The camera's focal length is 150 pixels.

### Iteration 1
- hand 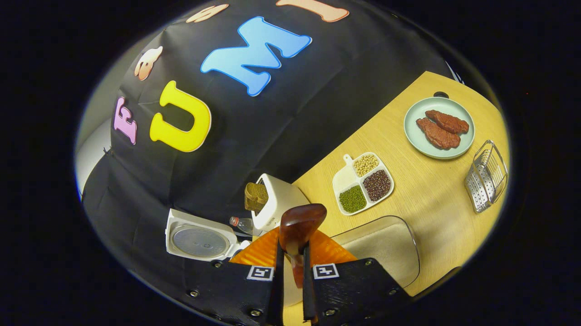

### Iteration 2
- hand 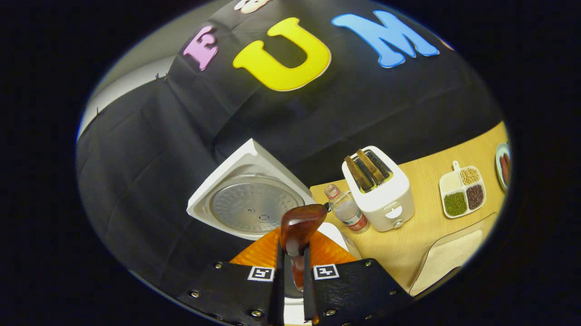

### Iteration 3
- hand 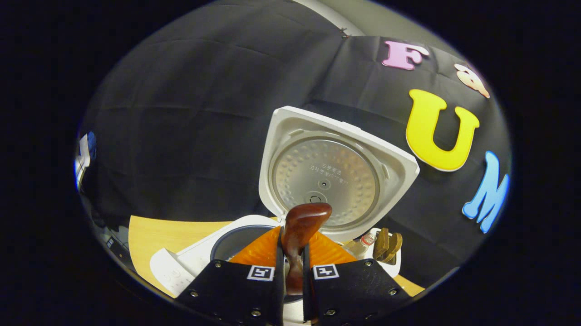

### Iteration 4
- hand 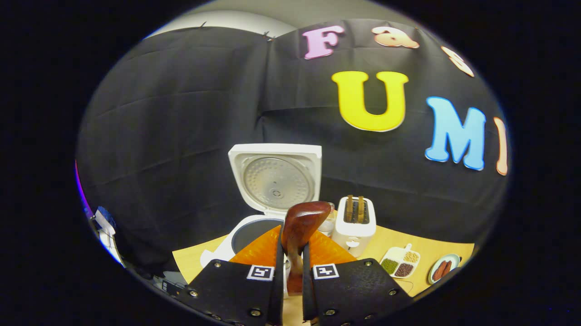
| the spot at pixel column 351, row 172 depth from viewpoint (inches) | 24.8 |
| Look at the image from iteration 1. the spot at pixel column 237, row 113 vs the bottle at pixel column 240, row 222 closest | bottle at pixel column 240, row 222 |
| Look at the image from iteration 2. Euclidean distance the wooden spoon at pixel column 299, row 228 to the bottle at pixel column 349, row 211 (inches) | 9.8 |
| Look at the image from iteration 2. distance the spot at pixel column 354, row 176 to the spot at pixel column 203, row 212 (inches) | 13.8 |
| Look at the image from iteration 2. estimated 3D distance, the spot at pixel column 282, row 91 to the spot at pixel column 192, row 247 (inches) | 41.6 |
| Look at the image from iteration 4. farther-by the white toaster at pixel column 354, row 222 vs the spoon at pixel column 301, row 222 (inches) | 11.2 |
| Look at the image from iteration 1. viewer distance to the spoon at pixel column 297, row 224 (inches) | 3.3 |
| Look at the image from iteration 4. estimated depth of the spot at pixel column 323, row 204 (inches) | 3.7 |
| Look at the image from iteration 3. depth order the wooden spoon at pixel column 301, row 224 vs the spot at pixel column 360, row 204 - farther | spot at pixel column 360, row 204 |
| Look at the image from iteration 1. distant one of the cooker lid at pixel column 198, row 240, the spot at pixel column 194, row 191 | spot at pixel column 194, row 191 |
